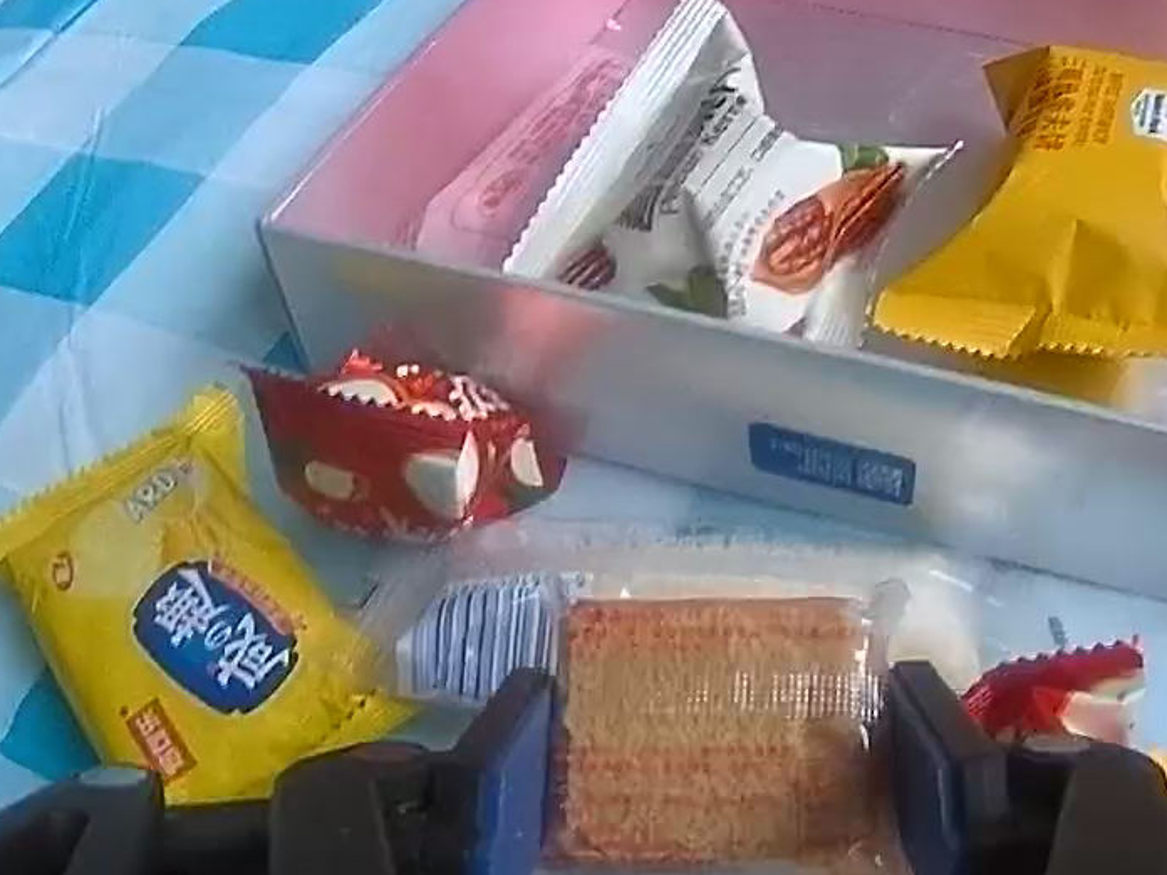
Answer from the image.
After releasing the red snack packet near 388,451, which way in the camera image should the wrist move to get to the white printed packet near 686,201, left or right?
right
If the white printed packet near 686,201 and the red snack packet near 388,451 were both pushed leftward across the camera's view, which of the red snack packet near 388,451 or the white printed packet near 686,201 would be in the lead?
the red snack packet
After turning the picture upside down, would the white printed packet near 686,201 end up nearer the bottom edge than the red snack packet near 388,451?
yes
